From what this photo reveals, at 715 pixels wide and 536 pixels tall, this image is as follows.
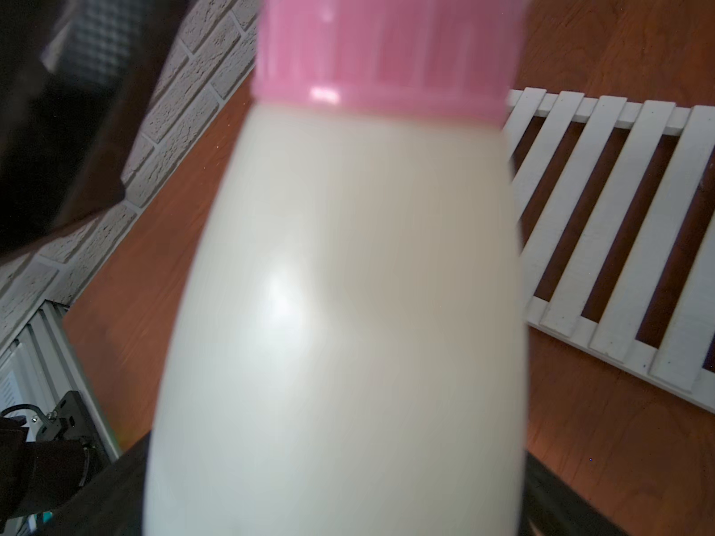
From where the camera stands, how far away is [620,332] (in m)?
0.23

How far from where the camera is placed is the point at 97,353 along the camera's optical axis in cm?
39.8

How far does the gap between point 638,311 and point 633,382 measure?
0.152ft

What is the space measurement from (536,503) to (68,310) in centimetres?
64.8

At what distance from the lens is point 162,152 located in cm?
47.4

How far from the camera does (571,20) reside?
0.36 metres

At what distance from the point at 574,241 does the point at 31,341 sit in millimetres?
744

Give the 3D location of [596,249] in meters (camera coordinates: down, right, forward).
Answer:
(-0.014, 0.183, 0.253)

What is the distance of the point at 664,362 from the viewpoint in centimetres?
21.9

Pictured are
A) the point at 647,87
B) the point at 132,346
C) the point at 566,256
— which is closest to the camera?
the point at 566,256

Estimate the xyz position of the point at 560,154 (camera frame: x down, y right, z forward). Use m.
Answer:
(-0.098, 0.186, 0.298)

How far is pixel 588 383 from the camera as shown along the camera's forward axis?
239 mm

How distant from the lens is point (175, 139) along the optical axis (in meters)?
0.48

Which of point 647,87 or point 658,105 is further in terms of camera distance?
point 647,87

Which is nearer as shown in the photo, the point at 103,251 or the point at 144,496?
the point at 144,496

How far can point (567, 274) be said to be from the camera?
25.1 cm

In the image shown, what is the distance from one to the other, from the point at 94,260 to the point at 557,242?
656mm
